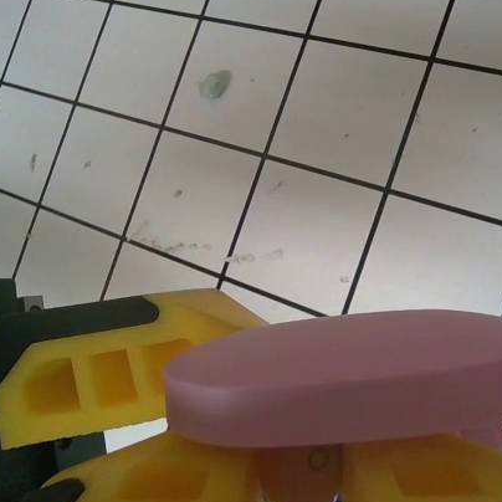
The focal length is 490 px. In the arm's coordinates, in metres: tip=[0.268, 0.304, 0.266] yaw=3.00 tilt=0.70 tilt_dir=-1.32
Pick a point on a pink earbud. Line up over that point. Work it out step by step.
Pink earbud: at (296, 490)
Where the gripper would land: (300, 428)
Offset right in the image: about 0.001 m
Offset up in the image: about -0.009 m
Image right, in the arm's axes = (cos(yaw), sin(yaw)) = (cos(3.00), sin(3.00)) = (-0.990, 0.141)
Image up, in the arm's axes = (-sin(yaw), cos(yaw)) = (-0.141, -0.990)
Move = offset right * image right + offset up * image up = 0.001 * (-0.990, 0.141) + (-0.009) * (-0.141, -0.990) = (0.000, 0.009) m
Goal = tip + move = (0.268, 0.304) + (0.000, 0.009) = (0.268, 0.313) m
Distance to move = sqrt(0.000^2 + 0.009^2) = 0.009 m
Lined up already (within 0.02 m)? 0.009 < 0.02, so yes
